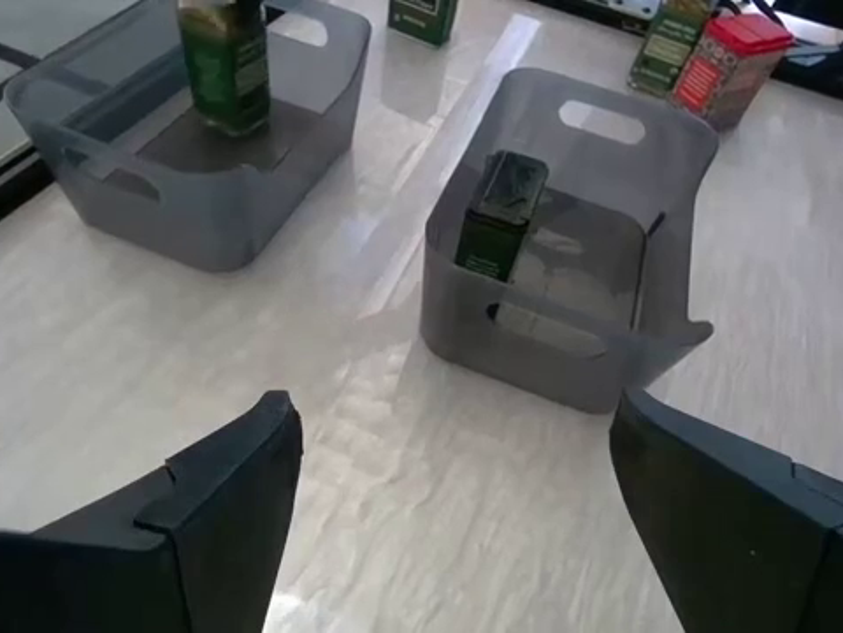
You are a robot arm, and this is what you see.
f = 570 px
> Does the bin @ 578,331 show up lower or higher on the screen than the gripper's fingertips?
higher
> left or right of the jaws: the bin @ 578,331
right
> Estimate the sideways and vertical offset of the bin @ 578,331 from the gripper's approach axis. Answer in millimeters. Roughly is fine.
right 70, then down 37
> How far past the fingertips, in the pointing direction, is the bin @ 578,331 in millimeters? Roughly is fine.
147
